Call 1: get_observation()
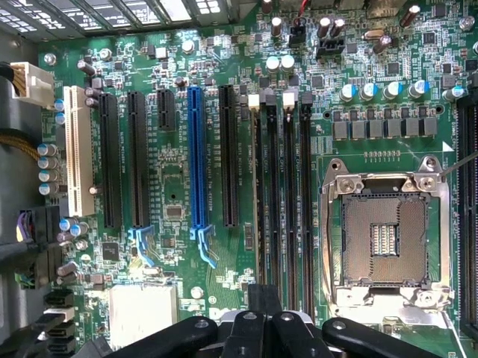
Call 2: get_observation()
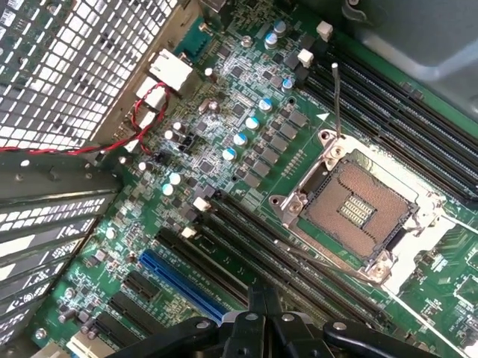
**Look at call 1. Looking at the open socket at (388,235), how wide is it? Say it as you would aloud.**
Eight centimetres.

